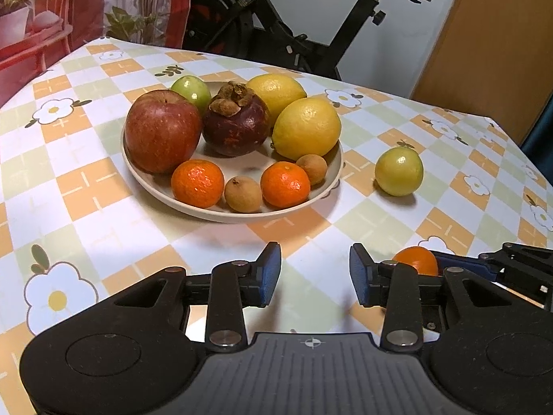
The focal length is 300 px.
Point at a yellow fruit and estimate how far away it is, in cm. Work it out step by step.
Position in the image: (309, 125)
Opposite edges: (272, 134), (340, 122)
Apparent size = sqrt((340 - 272)**2 + (134 - 122)**2) = 69 px
Actual size ~ 6.0 cm
Depth = focal length * actual size / apparent size = 300 * 6.0 / 69 = 26.1 cm
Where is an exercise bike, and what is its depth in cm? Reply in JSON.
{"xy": [224, 1], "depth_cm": 95.2}
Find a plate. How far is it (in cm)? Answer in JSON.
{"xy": [251, 165], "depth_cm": 25.0}
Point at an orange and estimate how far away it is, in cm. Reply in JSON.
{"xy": [198, 185], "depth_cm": 18.2}
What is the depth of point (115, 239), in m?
0.163
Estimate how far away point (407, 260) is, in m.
0.186
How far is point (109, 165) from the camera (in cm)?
20.6
